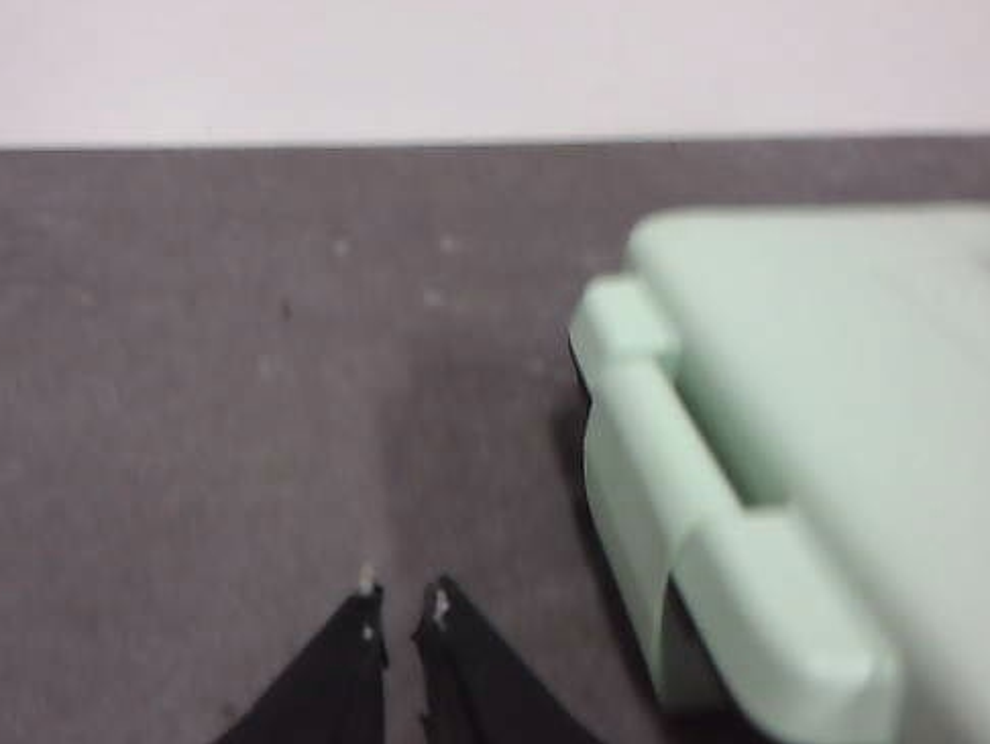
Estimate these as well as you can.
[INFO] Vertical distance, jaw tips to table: 12.2 cm.
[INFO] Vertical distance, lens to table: 21.3 cm.
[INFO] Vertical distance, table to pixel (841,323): 8.7 cm.
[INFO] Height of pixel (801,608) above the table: 7.7 cm.
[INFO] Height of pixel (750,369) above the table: 8.4 cm.
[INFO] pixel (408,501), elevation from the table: 0.0 cm.
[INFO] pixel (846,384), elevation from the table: 8.7 cm.
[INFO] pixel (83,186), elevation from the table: 0.0 cm.
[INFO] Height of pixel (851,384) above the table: 8.7 cm.
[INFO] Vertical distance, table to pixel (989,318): 8.8 cm.
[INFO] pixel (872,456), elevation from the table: 8.6 cm.
